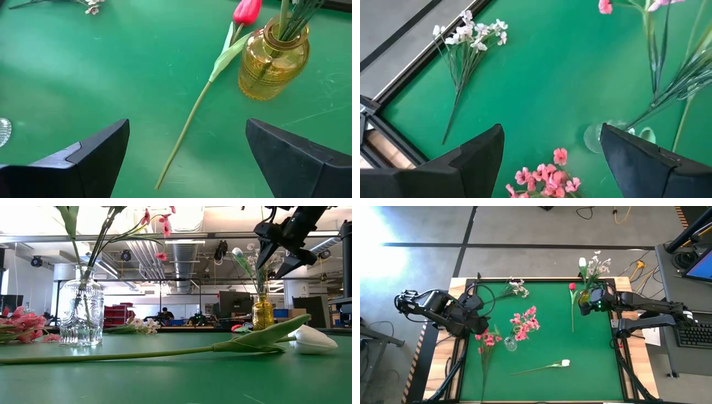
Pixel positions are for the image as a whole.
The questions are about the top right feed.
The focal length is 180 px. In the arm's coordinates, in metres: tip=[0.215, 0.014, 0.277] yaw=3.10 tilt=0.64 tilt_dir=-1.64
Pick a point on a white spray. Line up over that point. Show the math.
White spray: pixel (464, 30)
Where the gripper would land: (540, 147)
Offset right in the image ≈ -0.179 m
Offset up in the image ≈ 0.263 m
Image right, in the arm's axes = (cos(yaw), sin(yaw)) = (cos(3.10), sin(3.10)) = (-0.999, 0.042)
Image up, in the arm's axes = (-sin(yaw), cos(yaw)) = (-0.042, -0.999)
Move = offset right × image right + offset up × image up = -0.179 × (-0.999, 0.042) + 0.263 × (-0.042, -0.999) = (0.168, -0.270) m
Target = tip + move = (0.215, 0.014) + (0.168, -0.270) = (0.383, -0.256) m
Length of the move = √(0.168² + (-0.270)²) = 0.318 m
Lined up before the move (within 0.02 m)? 0.318 ≥ 0.02, so no
